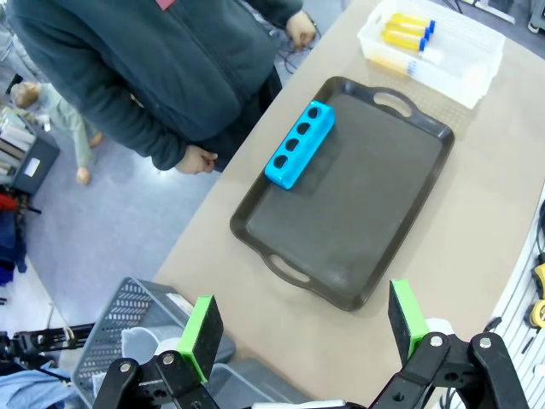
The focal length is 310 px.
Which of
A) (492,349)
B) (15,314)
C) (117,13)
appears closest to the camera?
(492,349)

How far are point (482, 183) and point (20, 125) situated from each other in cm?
294.0

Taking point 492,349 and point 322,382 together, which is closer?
point 492,349

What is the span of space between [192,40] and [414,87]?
18.19 inches

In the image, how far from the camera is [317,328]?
20.05 inches

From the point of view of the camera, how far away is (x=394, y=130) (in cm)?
56.6

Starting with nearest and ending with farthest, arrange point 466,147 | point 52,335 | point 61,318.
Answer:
point 466,147, point 52,335, point 61,318

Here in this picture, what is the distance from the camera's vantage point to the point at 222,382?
50.3 cm

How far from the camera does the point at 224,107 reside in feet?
2.170

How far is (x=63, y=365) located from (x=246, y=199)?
2137 millimetres

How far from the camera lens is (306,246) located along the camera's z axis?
551 mm

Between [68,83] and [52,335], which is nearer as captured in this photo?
[68,83]

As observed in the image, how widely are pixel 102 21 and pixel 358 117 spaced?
511 millimetres

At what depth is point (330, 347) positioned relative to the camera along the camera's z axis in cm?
49.4

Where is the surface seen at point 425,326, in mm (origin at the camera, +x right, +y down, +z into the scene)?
(53, 42, 93)

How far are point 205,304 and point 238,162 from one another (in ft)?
1.739

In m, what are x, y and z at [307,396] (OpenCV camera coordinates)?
(0.063, 0.341, 0.475)

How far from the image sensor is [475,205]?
488 millimetres

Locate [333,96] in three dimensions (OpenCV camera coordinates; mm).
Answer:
(129, -230, 621)

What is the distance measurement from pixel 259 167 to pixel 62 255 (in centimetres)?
202.2

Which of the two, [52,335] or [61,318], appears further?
[61,318]

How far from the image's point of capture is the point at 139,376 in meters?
0.087

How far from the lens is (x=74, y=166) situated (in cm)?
212.4
